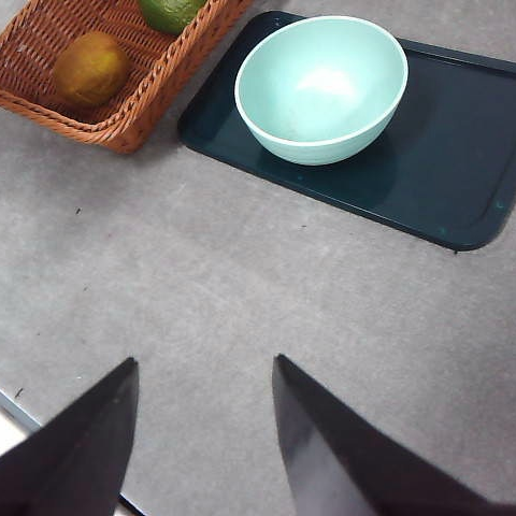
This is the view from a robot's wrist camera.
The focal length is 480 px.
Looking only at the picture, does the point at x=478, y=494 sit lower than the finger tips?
Yes.
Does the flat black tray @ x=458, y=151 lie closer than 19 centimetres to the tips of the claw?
No.
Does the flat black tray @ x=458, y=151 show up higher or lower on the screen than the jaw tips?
Higher.
